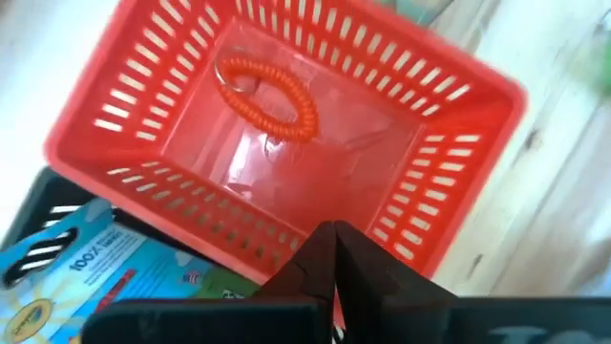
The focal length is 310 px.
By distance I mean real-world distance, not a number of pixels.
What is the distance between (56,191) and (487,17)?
0.23m

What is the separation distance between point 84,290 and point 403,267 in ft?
0.41

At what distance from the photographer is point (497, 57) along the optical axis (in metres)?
0.17

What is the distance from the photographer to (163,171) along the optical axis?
15.6 cm

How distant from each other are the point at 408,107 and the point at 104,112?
144 millimetres

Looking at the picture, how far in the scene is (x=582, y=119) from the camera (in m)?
0.17

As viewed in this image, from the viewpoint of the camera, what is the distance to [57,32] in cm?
17.0

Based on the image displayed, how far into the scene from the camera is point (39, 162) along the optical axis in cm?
17.1

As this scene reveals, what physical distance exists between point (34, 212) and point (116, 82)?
6.0cm

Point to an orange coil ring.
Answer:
(268, 87)

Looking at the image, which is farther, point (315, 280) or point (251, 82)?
point (251, 82)

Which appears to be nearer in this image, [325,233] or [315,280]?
[315,280]

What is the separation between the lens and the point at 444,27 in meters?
0.17

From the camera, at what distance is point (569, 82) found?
0.573ft

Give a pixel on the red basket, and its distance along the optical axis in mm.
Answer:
[287, 143], 170 mm

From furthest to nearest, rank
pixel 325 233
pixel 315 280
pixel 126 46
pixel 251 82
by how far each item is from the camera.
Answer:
pixel 251 82
pixel 126 46
pixel 325 233
pixel 315 280

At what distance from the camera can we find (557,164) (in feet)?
0.58

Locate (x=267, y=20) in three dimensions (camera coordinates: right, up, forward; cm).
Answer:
(-2.0, 7.8, 15.6)

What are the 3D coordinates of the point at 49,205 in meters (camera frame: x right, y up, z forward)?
(-0.104, -0.013, 0.124)
